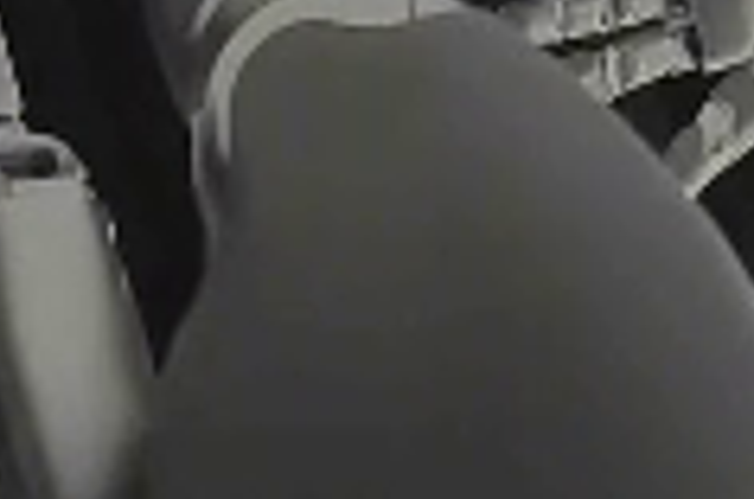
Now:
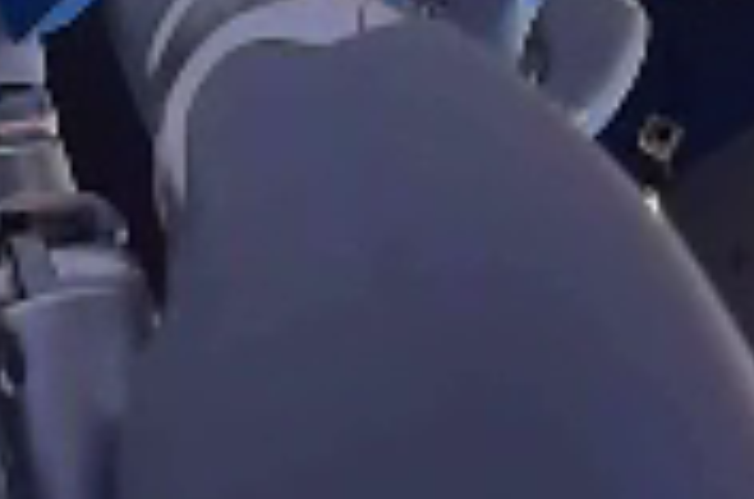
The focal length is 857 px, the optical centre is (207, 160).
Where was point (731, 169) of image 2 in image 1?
out of view
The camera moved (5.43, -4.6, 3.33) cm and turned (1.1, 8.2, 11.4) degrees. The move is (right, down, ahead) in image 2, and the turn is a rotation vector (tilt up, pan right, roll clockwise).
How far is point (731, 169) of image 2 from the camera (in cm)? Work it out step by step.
Same point in image 1: out of view, so can't triangulate
Depth by eye ≈ 256.3 cm
